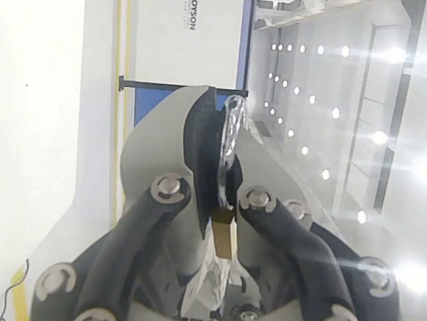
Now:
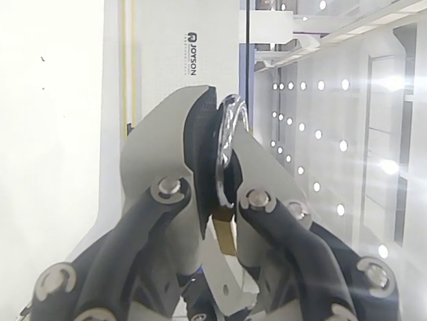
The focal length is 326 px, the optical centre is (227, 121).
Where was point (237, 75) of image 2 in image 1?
[239, 34]
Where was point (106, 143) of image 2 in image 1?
[96, 95]
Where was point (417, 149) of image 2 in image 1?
[408, 123]
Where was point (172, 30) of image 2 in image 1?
out of view
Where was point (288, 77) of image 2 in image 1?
[288, 38]
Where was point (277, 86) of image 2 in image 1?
[276, 46]
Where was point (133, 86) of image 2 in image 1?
[127, 36]
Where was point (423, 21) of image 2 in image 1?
out of view
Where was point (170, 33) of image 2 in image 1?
out of view
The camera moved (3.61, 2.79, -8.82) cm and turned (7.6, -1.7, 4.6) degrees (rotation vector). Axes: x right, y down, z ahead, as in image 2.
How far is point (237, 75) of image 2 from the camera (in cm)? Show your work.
Same point in image 1: (239, 34)
Lens distortion: small
With the camera's turn undone = (239, 34) rotated by (-7.6, 1.7, -4.6) degrees = (243, 78)
Parallax in x = 243 - 237 = 6 px, too small to triangulate
Depth ≈ 298.5 cm
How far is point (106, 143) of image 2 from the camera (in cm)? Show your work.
Same point in image 1: (96, 95)
Lens distortion: small
With the camera's turn undone = (96, 95) rotated by (-7.6, 1.7, -4.6) degrees = (107, 148)
Parallax in y = 148 - 143 = 5 px, too small to triangulate
Depth ≈ 265.4 cm
